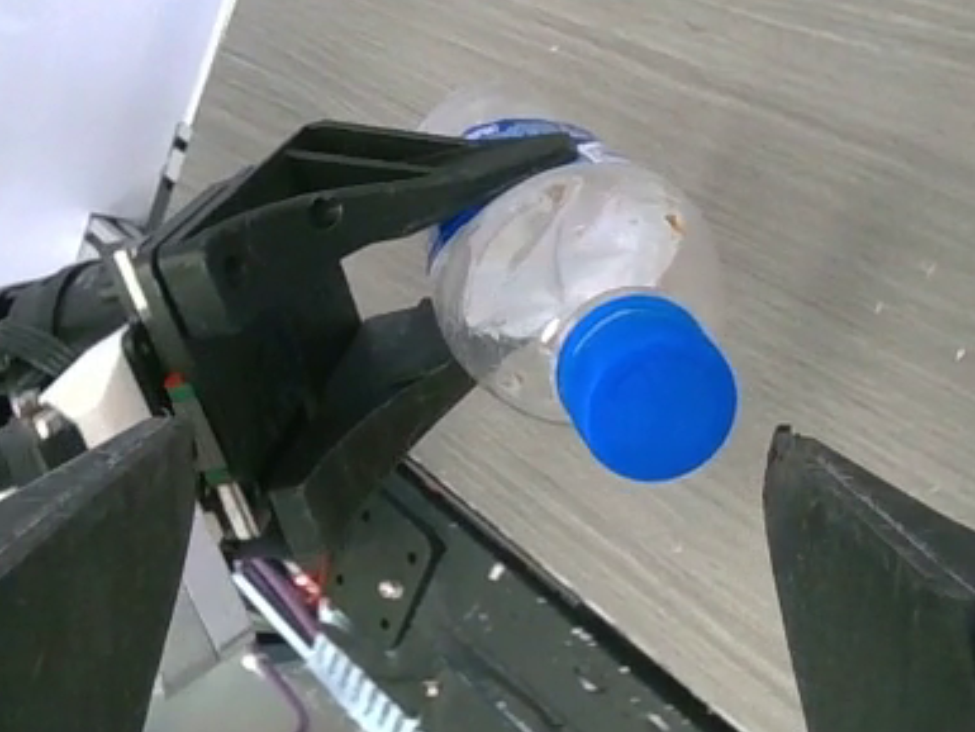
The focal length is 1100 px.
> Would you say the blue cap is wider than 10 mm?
Yes.
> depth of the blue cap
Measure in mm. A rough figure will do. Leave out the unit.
194
